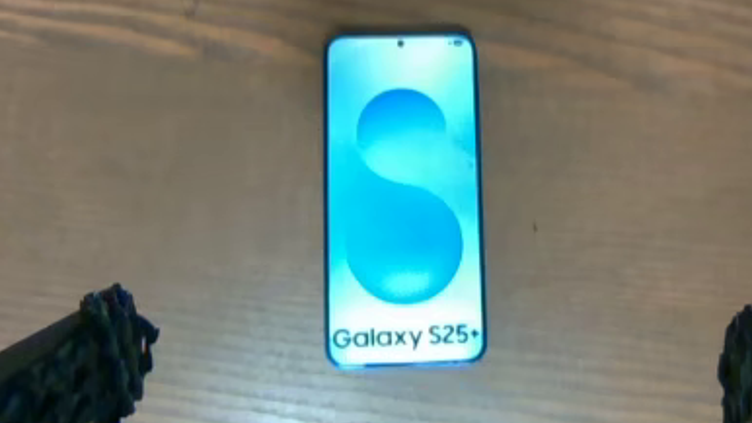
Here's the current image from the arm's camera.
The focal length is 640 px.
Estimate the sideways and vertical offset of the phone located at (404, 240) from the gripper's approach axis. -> 0.5 in left, 4.4 in down
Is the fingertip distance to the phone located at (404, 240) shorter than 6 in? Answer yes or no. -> no
